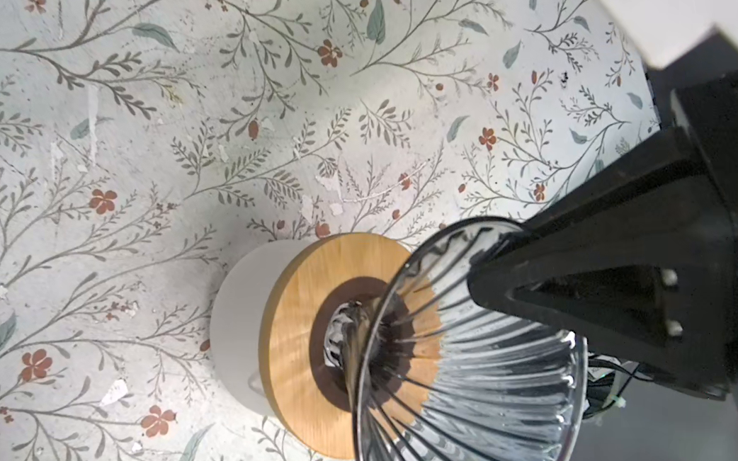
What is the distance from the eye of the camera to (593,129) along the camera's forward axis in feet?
1.714

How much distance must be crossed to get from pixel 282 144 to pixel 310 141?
2.2 cm

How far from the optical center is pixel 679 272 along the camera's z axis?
0.157 meters

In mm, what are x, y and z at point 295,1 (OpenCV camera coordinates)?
(-51, -145, 320)

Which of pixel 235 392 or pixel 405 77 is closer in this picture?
pixel 235 392

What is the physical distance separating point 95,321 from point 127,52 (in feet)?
0.471

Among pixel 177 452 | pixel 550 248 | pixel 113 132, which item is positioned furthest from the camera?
pixel 177 452

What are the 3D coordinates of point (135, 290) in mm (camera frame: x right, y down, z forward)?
(-134, 32, 254)

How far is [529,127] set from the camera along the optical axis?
46.4 centimetres

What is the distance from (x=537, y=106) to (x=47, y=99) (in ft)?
1.321

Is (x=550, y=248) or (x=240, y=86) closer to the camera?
(x=550, y=248)

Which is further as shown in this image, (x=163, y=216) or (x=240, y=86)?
(x=240, y=86)

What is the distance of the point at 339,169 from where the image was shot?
34.1 centimetres

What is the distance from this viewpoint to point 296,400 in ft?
0.675

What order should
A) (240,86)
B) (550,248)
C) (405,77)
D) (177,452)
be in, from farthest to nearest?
(405,77), (240,86), (177,452), (550,248)

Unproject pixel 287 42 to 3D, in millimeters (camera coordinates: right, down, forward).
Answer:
(-57, -118, 316)

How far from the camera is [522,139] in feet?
1.505

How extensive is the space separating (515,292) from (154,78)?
0.718 feet

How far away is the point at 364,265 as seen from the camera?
0.756 feet

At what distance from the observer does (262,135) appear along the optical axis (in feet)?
0.999

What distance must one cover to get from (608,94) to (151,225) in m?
0.473

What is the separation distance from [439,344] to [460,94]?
24.1 cm

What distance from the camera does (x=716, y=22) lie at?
0.391ft
